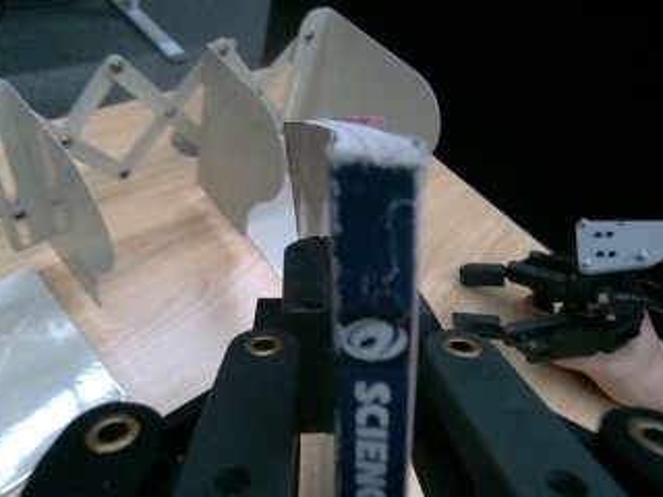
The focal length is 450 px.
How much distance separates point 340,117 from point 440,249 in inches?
6.86

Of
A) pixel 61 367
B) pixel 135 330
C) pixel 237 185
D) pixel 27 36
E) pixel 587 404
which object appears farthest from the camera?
pixel 27 36

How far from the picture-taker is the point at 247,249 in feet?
1.291

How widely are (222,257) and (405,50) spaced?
39.52 inches

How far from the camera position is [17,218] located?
0.927ft

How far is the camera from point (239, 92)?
294mm

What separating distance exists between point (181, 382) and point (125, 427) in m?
0.267

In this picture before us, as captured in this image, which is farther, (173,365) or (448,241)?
(448,241)

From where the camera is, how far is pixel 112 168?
1.049 ft

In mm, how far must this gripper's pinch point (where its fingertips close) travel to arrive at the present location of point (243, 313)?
253

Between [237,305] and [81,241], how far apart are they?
0.443 feet

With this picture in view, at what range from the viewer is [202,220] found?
0.398 m

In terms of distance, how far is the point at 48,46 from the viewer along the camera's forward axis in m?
1.453

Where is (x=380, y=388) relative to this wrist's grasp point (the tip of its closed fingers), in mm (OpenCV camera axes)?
(6, 10, -58)

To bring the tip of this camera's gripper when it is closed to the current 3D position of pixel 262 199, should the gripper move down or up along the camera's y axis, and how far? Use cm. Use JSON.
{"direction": "up", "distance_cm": 4.4}

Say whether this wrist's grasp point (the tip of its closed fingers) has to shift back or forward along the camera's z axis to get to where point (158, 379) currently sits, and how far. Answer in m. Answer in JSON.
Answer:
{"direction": "forward", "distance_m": 0.187}

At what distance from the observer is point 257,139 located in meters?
0.301

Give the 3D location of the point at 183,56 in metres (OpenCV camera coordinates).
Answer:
(-0.556, -0.719, 1.641)

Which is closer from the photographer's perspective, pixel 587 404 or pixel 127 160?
pixel 127 160

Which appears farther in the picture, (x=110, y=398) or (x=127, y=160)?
(x=127, y=160)

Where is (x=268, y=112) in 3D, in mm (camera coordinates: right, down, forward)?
(-40, -86, 282)

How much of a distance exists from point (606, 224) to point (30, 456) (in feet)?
1.332

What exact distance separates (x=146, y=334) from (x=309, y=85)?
0.247m

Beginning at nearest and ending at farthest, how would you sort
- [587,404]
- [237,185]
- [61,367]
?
[61,367] → [237,185] → [587,404]

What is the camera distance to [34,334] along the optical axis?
0.955ft

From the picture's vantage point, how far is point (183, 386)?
30.4 centimetres

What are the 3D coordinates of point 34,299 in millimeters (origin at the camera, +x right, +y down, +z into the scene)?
(-214, 37, 306)
